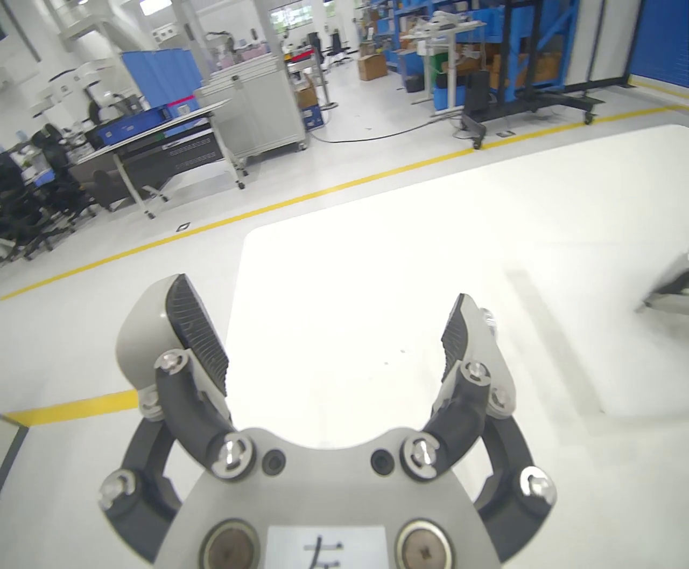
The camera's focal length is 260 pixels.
how far apart point (503, 155) and point (392, 22)
(in meters)
=> ~4.91m.
how far apart point (132, 127) and point (109, 283)
(in meters)
=> ~1.43m.
how far apart point (217, 261) and point (347, 51)
(in meters)
=> ~7.82m.
